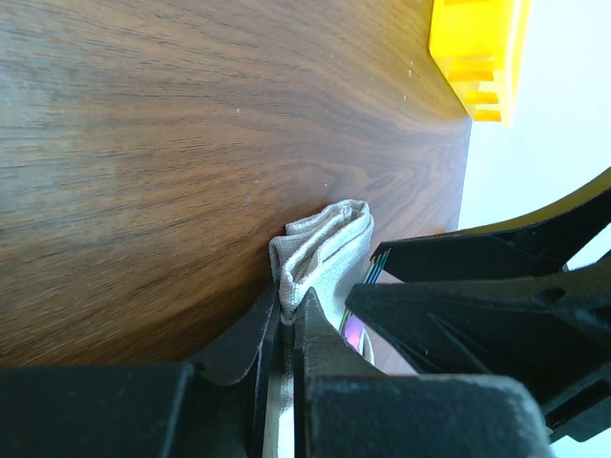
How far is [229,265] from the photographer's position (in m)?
0.127

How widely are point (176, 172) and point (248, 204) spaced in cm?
3.4

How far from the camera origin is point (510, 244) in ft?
0.573

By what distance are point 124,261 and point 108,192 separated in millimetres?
18

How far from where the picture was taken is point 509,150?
680 millimetres

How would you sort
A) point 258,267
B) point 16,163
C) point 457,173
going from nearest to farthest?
1. point 16,163
2. point 258,267
3. point 457,173

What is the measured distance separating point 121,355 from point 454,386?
0.088 m

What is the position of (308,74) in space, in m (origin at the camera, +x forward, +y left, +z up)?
(0.152, 0.001, 0.064)

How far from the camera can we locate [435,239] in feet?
0.618

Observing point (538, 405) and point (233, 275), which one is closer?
point (538, 405)

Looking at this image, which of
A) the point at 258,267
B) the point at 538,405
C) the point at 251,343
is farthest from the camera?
the point at 258,267

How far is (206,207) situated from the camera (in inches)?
4.44

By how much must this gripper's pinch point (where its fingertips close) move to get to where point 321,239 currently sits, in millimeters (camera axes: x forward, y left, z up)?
(0, -12, 21)

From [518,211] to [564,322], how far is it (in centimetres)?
65.1

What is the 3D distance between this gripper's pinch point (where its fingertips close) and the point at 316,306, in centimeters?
3.4

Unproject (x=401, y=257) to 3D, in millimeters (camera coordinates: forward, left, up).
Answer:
(199, -48, -13)

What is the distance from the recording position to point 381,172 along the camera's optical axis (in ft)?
0.822

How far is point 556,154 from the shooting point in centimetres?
64.9

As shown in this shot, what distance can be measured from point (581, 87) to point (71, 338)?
2.554ft

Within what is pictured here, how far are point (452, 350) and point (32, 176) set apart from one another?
14.9cm

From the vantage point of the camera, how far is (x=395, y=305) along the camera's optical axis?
0.154 meters

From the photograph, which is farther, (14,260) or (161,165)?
(161,165)

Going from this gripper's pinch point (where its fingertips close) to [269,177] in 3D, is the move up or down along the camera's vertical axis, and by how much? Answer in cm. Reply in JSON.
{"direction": "up", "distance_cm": 4.5}

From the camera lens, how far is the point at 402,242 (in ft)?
0.644

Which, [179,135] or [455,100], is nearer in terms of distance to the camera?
[179,135]

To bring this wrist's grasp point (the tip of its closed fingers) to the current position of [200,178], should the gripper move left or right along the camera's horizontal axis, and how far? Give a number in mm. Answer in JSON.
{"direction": "left", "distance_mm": 24}

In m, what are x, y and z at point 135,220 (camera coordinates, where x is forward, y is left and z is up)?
(0.092, 0.044, 0.003)
